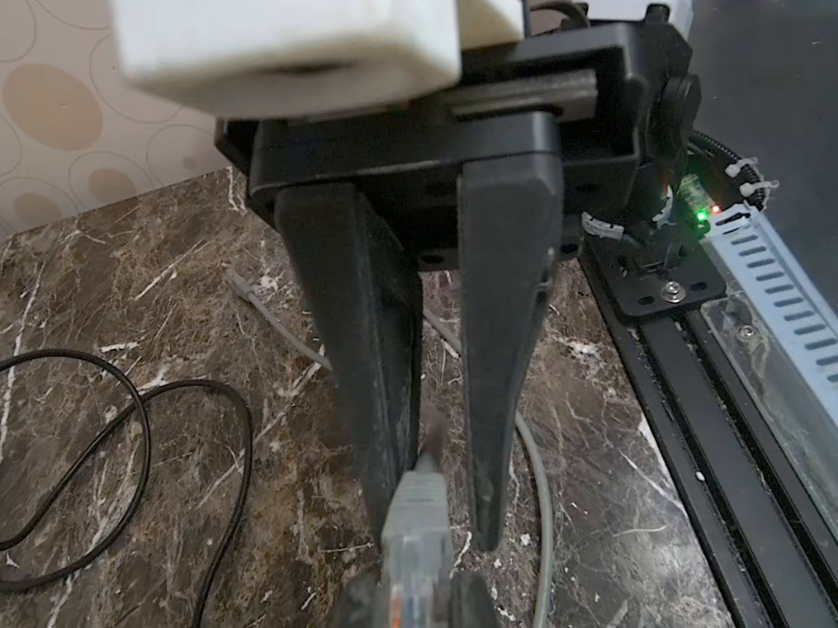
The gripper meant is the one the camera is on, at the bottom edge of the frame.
the plug alignment move from the gripper axis (cm)	0.1 to the right; 0.4 up
